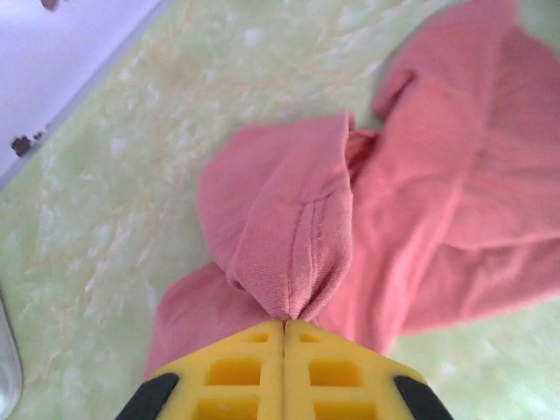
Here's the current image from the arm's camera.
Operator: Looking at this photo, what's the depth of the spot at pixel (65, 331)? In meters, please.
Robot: 0.348
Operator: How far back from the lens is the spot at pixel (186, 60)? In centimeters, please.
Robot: 36.4
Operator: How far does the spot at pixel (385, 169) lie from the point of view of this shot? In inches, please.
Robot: 9.9
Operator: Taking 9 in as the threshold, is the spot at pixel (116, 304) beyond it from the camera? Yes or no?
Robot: Yes
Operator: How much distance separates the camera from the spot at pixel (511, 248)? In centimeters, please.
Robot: 23.3
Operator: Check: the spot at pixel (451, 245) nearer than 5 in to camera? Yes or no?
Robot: No
